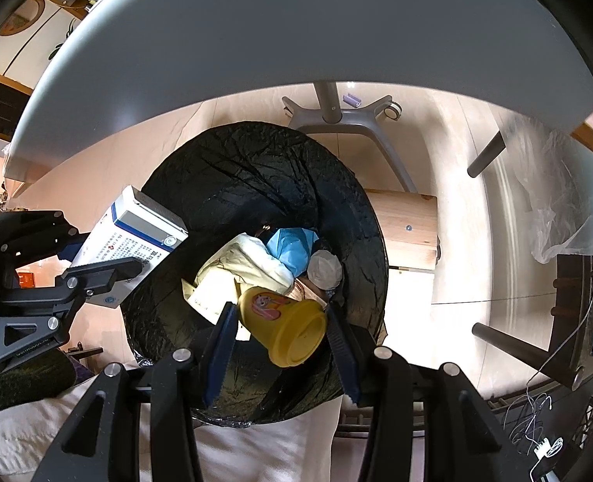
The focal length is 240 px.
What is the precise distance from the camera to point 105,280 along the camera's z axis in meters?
0.115

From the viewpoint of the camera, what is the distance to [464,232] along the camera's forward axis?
735 millimetres

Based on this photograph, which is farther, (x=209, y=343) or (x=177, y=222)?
(x=177, y=222)

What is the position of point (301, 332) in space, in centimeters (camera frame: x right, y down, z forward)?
(0.3, 4.4, 11.0)

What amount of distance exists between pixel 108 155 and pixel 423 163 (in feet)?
5.805

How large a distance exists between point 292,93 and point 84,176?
160.6 cm

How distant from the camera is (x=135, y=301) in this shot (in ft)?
0.671

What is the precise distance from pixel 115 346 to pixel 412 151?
189.8cm

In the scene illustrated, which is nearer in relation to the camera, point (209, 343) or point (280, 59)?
point (280, 59)

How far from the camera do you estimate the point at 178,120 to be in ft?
3.297

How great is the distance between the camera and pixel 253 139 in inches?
7.57

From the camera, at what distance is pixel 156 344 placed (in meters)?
0.203

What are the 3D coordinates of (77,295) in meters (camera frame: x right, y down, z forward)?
(-0.132, 0.031, 0.098)

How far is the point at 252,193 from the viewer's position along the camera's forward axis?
0.919 ft

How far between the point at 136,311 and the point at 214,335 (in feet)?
0.560

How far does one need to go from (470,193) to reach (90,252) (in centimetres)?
104.0

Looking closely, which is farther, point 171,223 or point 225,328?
point 171,223

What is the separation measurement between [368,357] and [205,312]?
215 mm

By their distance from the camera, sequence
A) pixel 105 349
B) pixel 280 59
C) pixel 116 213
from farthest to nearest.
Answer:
pixel 105 349, pixel 116 213, pixel 280 59

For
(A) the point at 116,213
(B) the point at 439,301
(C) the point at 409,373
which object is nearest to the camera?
(C) the point at 409,373

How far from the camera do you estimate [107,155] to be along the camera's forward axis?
45.47 inches

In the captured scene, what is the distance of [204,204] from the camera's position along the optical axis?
0.266 metres

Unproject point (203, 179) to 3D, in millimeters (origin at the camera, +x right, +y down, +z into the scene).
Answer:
(-97, -65, 235)
